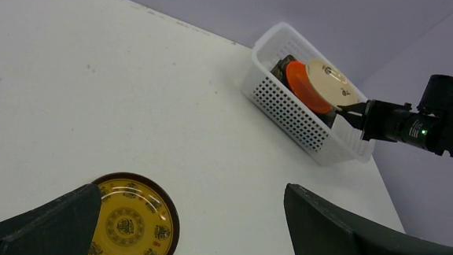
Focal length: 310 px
Prompt: Need the left-right offset of the brown-yellow patterned plate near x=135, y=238 wrt the fingertips. In centimeters, please. Just the number. Count right as positive.
Response: -8.6

Prompt: Along the viewing direction, how far away is the brown-yellow patterned plate (centimeters)? Just the number.
Response: 41.8

